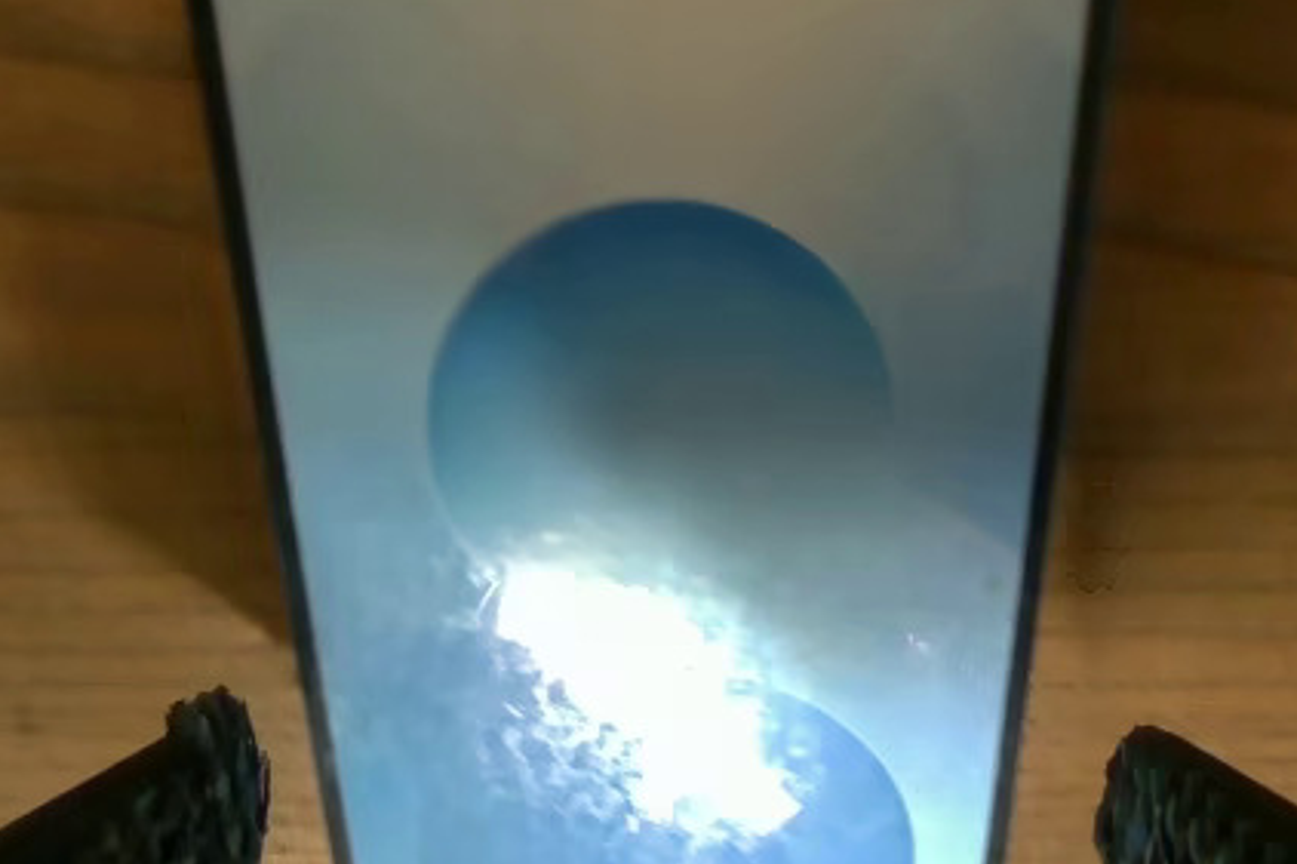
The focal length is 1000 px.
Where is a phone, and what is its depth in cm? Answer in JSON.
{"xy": [656, 133], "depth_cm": 8.5}
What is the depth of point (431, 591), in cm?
10.0
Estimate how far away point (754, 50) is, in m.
0.083
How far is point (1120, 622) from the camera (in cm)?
11.0
